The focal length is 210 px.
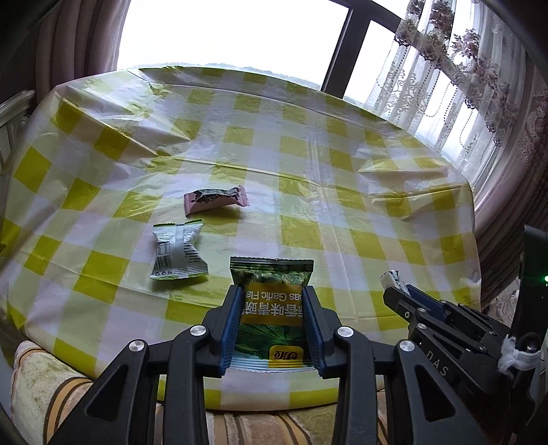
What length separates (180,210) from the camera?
25.5 cm

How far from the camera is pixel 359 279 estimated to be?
0.810 ft

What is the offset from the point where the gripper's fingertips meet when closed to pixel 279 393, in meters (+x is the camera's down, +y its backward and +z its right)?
(0.095, -0.009, 0.008)

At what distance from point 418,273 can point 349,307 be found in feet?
0.57

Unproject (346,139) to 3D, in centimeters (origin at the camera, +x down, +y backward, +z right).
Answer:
(-23.8, -45.4, 18.7)

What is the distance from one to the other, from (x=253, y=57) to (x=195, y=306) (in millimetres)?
736

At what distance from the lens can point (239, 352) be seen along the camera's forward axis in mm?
103

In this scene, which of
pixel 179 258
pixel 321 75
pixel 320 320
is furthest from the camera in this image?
pixel 321 75

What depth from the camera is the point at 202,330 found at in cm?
7.6

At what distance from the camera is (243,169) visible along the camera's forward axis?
1.135ft

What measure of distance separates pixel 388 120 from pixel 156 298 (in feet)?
2.75

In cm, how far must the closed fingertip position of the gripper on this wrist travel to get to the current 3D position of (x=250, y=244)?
12.0

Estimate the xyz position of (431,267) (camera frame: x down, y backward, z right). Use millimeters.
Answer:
(58, -305, 298)

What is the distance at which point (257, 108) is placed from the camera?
420 millimetres

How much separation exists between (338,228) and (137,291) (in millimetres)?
278

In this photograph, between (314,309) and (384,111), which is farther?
(384,111)

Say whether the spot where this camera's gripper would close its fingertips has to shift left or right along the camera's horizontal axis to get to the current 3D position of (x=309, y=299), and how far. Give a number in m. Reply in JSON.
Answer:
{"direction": "right", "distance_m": 0.020}

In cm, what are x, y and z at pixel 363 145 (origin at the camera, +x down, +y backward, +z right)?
(-22.7, -45.7, 23.5)

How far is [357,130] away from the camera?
1.542 feet

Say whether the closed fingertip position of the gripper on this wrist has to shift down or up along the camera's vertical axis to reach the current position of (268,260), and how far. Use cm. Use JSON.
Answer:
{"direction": "up", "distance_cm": 2.0}

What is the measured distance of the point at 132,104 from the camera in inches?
11.63

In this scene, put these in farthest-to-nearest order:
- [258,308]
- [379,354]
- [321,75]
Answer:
[321,75]
[258,308]
[379,354]

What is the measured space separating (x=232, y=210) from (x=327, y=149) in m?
0.28

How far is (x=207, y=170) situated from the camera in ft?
1.07

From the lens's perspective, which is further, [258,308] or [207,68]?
[207,68]

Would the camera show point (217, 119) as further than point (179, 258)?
Yes

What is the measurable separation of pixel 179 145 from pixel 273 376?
0.39 m
